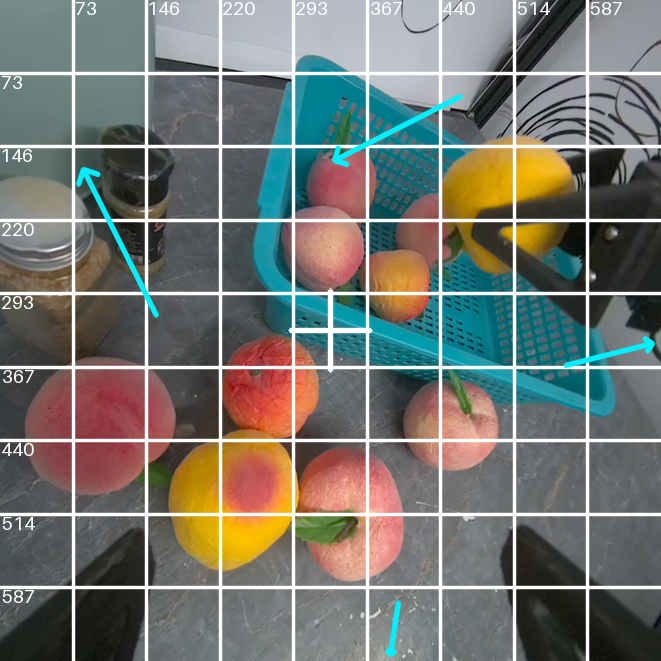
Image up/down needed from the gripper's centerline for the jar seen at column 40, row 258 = up
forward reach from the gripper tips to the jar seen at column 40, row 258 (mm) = 106
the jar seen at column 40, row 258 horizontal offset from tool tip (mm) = 133 left
